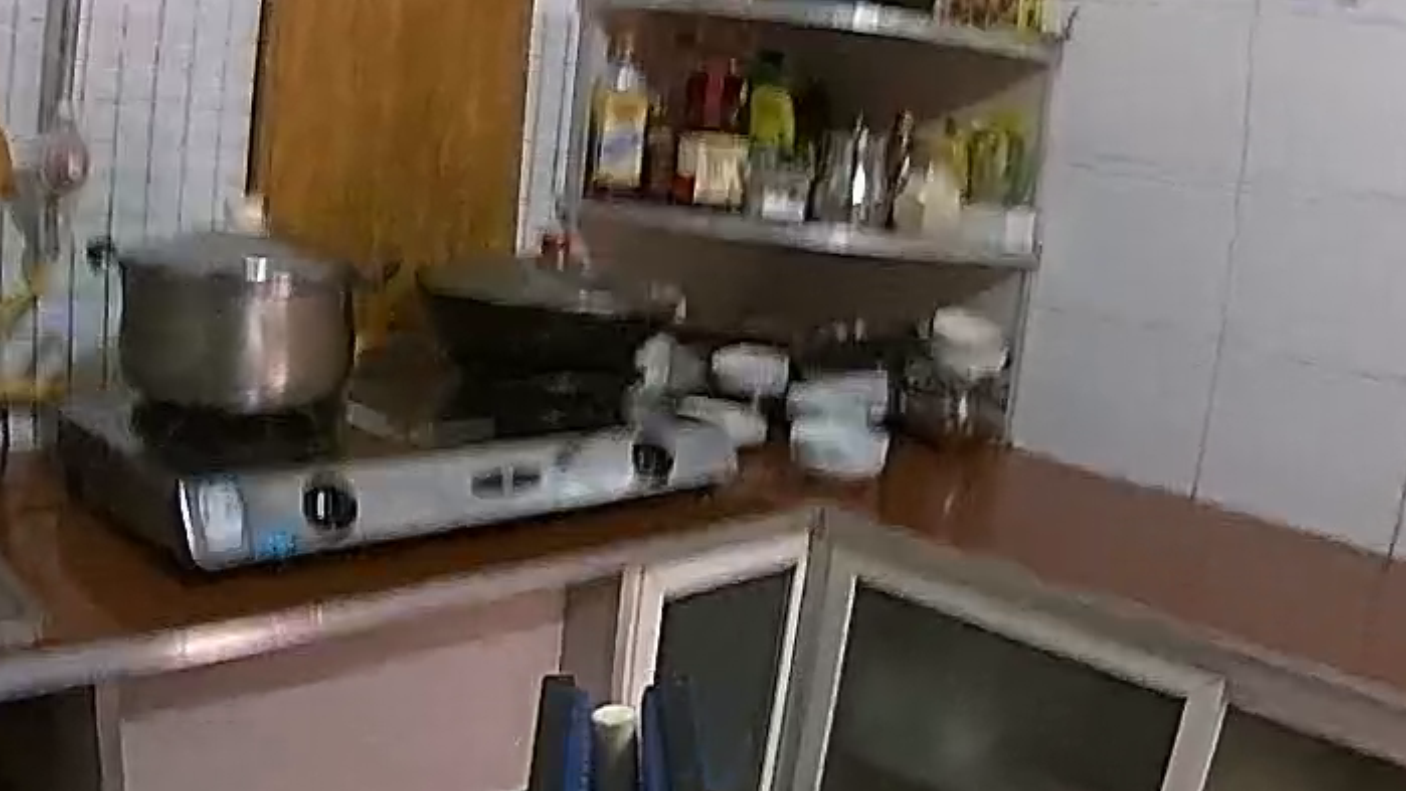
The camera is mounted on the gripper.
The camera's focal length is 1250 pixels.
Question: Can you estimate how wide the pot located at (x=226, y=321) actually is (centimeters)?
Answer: 23.4cm

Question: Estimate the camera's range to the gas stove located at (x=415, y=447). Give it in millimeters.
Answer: 1217mm

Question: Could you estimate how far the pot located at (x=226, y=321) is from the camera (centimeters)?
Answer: 113.6cm

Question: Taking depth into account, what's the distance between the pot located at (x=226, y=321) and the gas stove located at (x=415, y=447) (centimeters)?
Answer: 22.4cm

